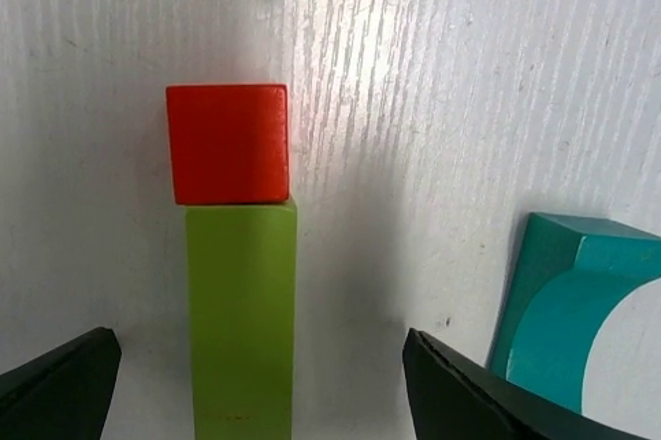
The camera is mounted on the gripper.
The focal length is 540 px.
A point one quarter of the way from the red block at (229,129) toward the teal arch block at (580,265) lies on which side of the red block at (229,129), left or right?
right
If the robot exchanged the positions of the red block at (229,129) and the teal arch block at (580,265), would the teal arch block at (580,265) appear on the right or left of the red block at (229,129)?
left
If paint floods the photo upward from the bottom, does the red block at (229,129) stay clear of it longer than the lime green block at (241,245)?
yes
